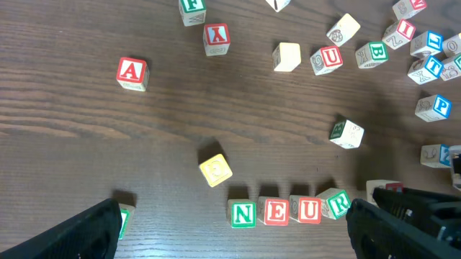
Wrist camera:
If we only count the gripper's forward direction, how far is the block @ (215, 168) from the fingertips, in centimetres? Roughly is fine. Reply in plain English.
The axial distance from the jaws to the block @ (215, 168) is 16 centimetres.
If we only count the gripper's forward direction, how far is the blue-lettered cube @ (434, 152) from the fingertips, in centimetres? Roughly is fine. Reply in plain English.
The axial distance from the jaws to the blue-lettered cube @ (434, 152) is 23 centimetres.
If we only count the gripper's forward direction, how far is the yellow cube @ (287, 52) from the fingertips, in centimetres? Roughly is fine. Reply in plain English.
The axial distance from the jaws to the yellow cube @ (287, 52) is 26 centimetres.
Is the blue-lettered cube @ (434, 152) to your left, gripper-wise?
no
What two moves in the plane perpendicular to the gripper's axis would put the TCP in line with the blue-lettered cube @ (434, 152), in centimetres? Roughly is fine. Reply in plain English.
Aligning the claw with the blue-lettered cube @ (434, 152) in the end effector's frame takes 31 centimetres right and 11 centimetres down.
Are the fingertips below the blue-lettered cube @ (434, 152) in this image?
Yes.
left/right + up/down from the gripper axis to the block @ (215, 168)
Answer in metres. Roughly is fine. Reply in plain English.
The in-plane displacement from the gripper axis to the block @ (215, 168) amounts to 0.02 metres left and 0.09 metres down.
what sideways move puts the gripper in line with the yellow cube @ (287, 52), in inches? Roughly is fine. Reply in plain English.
The side-to-side move that centers the gripper on the yellow cube @ (287, 52) is 3 inches right.
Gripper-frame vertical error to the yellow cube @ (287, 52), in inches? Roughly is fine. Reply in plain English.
The up/down move of the end effector in its own frame that lines it up with the yellow cube @ (287, 52) is 1 inch up.
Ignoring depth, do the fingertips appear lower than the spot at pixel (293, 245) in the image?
No.
